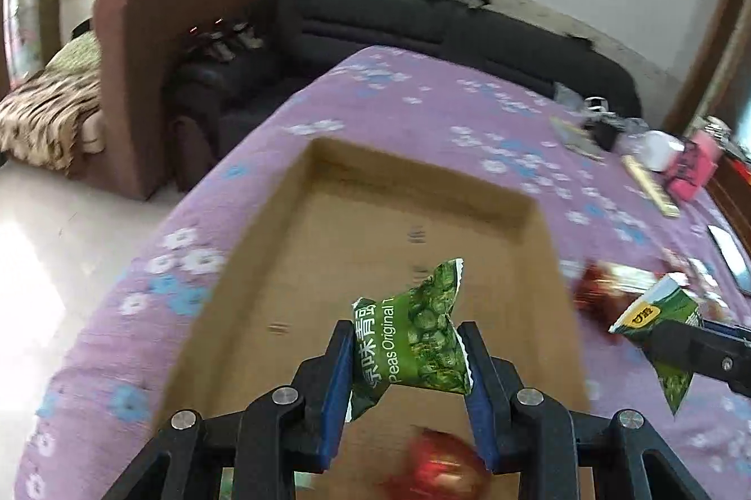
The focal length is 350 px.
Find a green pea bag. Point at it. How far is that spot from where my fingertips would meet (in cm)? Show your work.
Where the fingertips would meet: at (404, 329), depth ≈ 13.1 cm
Green pea bag: at (408, 340), depth ≈ 10.6 cm
Ahead = object depth − fingertip depth = 10.6 − 13.1 = -2.5 cm
Right of the fingertips ≈ 0.2 cm
Down from the fingertips ≈ -0.3 cm
Straight-line distance = √(ahead² + right² + down²) = √((-2.5)² + 0.2² + (-0.3)²) = 2.5 cm
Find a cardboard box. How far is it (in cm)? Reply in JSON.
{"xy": [355, 221], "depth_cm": 26.6}
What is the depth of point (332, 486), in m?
0.131
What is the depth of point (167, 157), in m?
1.155
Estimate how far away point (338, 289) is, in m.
0.218
